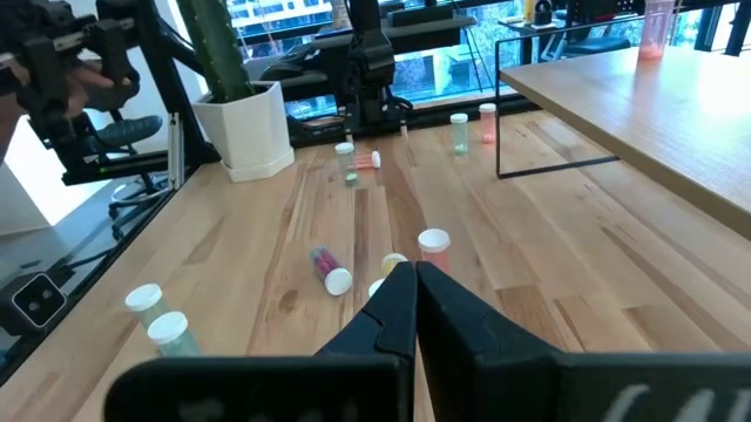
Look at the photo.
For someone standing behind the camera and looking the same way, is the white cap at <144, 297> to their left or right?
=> Left
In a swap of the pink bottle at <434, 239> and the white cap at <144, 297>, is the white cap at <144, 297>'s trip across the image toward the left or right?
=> Right
